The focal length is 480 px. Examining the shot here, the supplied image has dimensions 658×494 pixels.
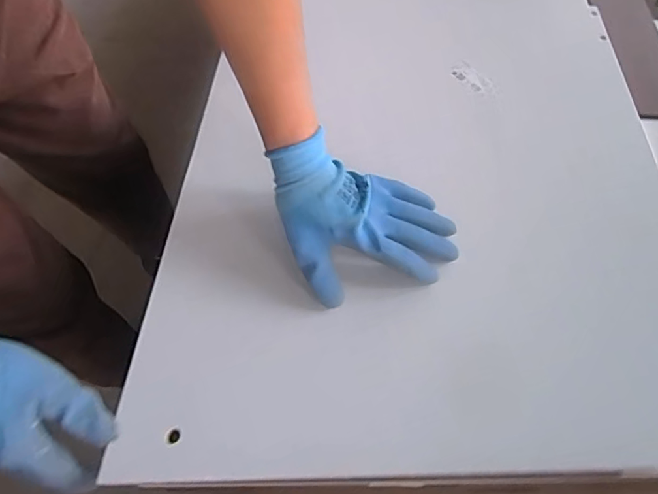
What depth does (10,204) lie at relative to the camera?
0.611 metres

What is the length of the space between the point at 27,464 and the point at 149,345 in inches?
4.55

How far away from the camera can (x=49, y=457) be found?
1.396 ft

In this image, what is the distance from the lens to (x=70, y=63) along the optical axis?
633mm

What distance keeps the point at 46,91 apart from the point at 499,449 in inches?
25.99

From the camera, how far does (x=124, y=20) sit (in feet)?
2.708

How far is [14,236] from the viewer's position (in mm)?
599

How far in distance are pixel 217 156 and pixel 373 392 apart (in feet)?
1.032

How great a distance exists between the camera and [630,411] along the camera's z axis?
1.538ft

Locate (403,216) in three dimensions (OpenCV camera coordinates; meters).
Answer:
(0.077, -0.032, 0.478)

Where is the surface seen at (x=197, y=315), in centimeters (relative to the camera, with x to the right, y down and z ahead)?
(-12.3, 6.4, 51.4)

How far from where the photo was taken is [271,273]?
0.532 metres

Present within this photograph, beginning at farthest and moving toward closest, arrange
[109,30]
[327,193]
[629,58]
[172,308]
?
[109,30], [629,58], [172,308], [327,193]

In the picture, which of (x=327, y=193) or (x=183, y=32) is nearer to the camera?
(x=327, y=193)

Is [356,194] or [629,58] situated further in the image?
[629,58]

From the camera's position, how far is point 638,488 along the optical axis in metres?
0.843

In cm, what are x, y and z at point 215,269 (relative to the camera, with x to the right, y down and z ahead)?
(-11.1, 2.0, 53.2)

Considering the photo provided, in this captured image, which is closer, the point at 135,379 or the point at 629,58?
the point at 135,379

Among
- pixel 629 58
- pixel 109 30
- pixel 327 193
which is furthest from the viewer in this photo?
pixel 109 30

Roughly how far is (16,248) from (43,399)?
257 mm

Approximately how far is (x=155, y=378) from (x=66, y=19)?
0.439 metres

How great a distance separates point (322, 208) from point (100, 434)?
0.800 feet

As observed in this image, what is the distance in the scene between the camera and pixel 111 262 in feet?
3.712
